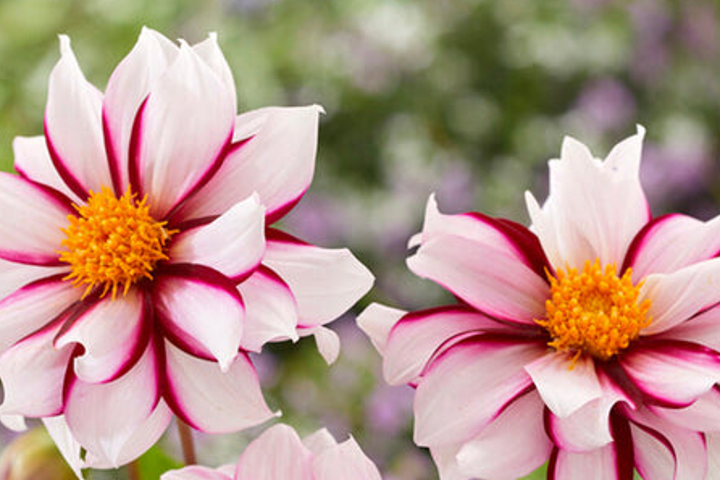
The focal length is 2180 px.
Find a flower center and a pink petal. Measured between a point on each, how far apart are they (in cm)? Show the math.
Flower center: pixel (113, 243), depth ≈ 45.1 cm
Pink petal: pixel (178, 130), depth ≈ 44.7 cm
Gap across the image ≈ 2.6 cm
Depth gap = 45.1 − 44.7 = 0.4 cm
Distance = √(gap across the image² + depth gap²) = √(2.6² + 0.4²) = 2.6 cm
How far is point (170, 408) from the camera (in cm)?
44.9
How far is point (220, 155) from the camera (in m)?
0.449
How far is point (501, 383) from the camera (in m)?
0.454
